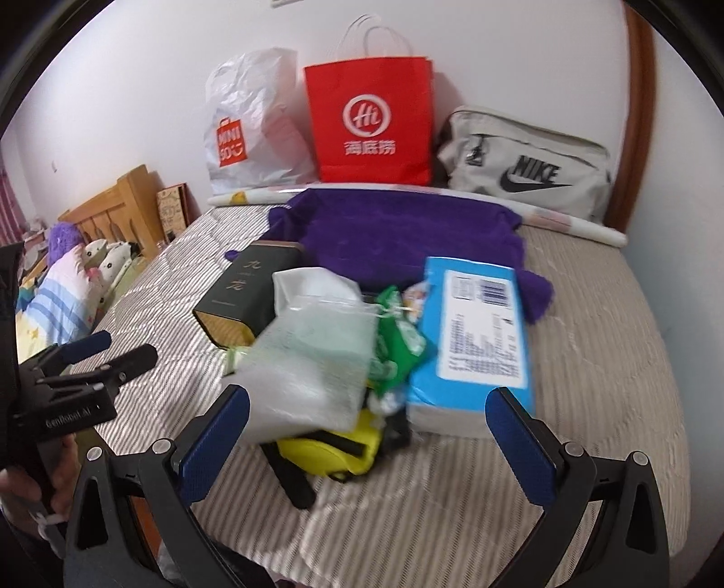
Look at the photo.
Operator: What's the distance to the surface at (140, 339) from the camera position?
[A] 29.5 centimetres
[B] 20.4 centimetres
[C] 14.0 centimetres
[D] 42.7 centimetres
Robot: A
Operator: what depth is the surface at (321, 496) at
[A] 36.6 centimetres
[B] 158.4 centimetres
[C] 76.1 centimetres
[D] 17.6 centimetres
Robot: D
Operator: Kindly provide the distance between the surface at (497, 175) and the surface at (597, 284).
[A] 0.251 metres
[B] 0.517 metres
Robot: A
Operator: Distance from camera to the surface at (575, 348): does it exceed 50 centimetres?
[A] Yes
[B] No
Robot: B
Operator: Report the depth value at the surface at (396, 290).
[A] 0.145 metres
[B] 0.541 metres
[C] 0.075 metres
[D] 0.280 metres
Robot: D
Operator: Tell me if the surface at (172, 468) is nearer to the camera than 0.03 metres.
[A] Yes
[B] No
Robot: B
